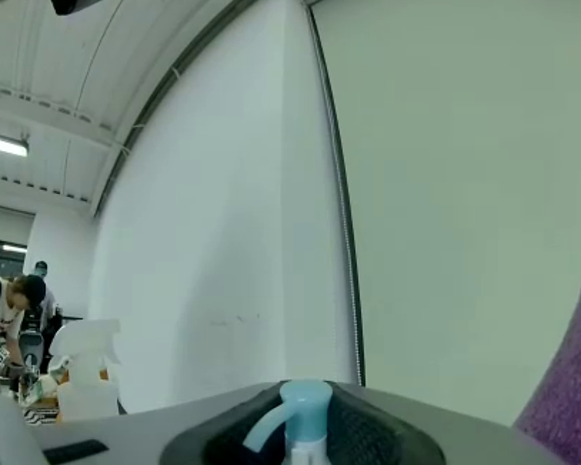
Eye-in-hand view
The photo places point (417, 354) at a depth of 25.4 cm.
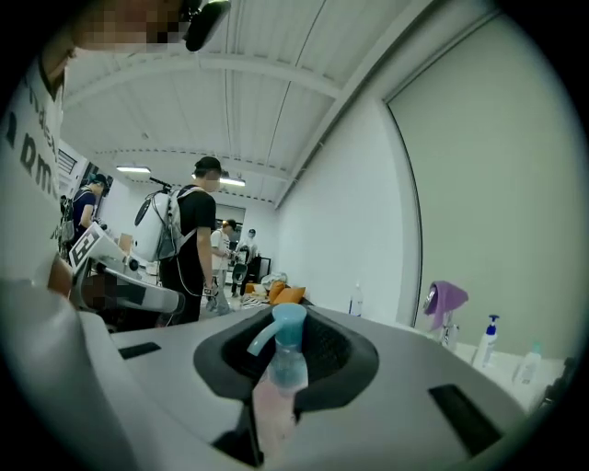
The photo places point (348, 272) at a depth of 95.0 cm.
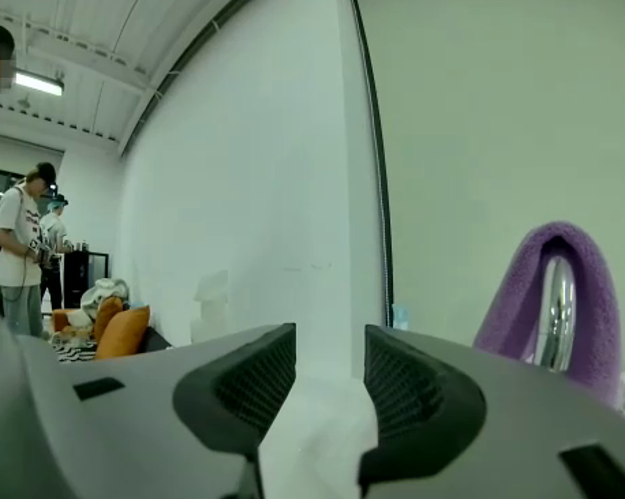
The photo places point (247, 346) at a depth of 8.3 cm.
